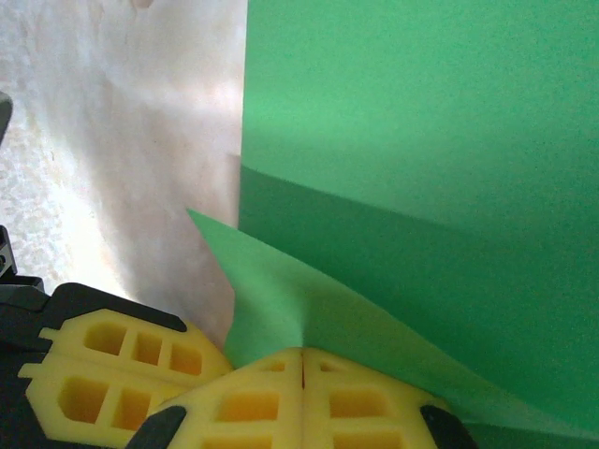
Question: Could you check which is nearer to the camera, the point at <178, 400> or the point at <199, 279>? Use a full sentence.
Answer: In the depth comparison of the point at <178, 400> and the point at <199, 279>, the closer one is the point at <178, 400>.

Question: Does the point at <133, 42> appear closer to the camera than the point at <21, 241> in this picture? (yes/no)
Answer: Yes

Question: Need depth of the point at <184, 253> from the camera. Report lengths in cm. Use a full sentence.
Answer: The camera depth at the point at <184, 253> is 12.8 centimetres.

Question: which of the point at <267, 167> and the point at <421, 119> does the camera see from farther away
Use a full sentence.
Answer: Depth comparison of the point at <267, 167> and the point at <421, 119>: the farther is the point at <267, 167>.

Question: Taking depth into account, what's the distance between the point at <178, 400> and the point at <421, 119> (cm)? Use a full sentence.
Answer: A straight line from the point at <178, 400> to the point at <421, 119> would be 6.5 centimetres long.

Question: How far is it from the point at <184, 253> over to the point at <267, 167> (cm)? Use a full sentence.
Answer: distance from the point at <184, 253> to the point at <267, 167> is roughly 5.6 centimetres

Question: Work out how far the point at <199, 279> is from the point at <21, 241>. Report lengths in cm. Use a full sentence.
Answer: The direct distance between the point at <199, 279> and the point at <21, 241> works out to 31.8 centimetres.

